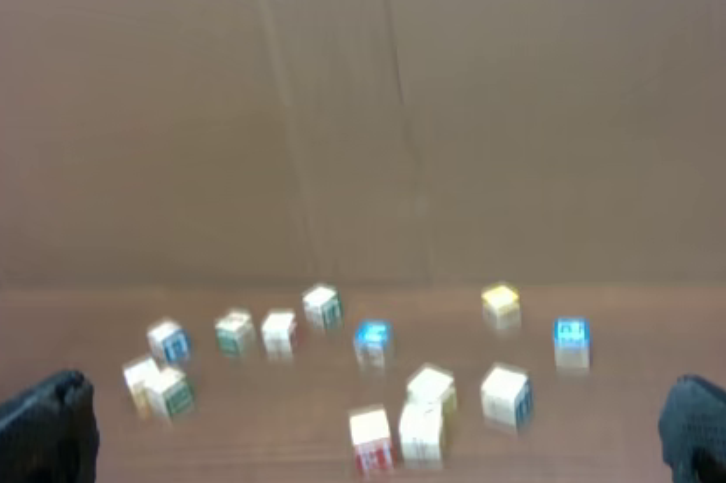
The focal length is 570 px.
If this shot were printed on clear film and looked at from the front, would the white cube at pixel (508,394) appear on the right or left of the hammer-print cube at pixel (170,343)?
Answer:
Right
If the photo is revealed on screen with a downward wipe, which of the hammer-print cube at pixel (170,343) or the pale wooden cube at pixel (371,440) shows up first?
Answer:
The hammer-print cube
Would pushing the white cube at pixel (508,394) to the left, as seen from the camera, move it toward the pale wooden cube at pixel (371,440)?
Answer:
Yes
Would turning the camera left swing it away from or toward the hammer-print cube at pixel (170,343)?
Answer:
Toward
